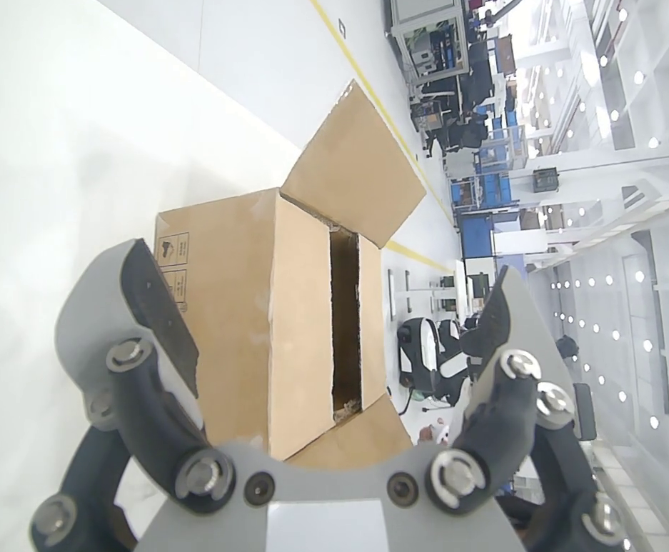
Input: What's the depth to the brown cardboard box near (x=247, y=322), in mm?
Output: Maybe 302 mm.
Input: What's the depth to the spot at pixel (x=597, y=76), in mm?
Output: Maybe 5513 mm.
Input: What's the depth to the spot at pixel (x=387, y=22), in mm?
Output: Maybe 4099 mm.
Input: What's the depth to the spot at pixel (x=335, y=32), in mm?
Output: Maybe 2511 mm.
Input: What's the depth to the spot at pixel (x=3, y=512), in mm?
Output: Maybe 239 mm.
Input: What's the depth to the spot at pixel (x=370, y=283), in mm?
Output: Maybe 473 mm.
